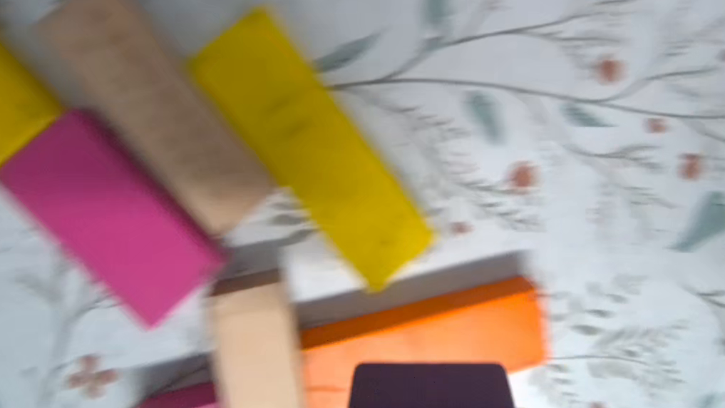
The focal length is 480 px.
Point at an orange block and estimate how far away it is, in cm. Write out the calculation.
Position in the image: (475, 325)
Edges: (304, 381), (542, 321)
Apparent size = sqrt((542 - 304)^2 + (381 - 321)^2) = 245 px
Physical size: about 8.6 cm
Distance from the camera = focal length * physical size / apparent size = 480 * 8.6 / 245 = 16.8 cm
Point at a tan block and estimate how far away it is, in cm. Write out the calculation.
Position in the image: (166, 120)
Edges: (120, 136), (190, 83)
Apparent size = sqrt((190 - 120)^2 + (136 - 83)^2) = 88 px
Physical size: about 2.5 cm
Distance from the camera = focal length * physical size / apparent size = 480 * 2.5 / 88 = 13.6 cm
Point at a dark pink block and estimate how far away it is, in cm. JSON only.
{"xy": [71, 177], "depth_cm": 13.8}
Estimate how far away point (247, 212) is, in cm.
15.0
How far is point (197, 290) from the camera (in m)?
0.161
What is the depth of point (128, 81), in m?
0.139
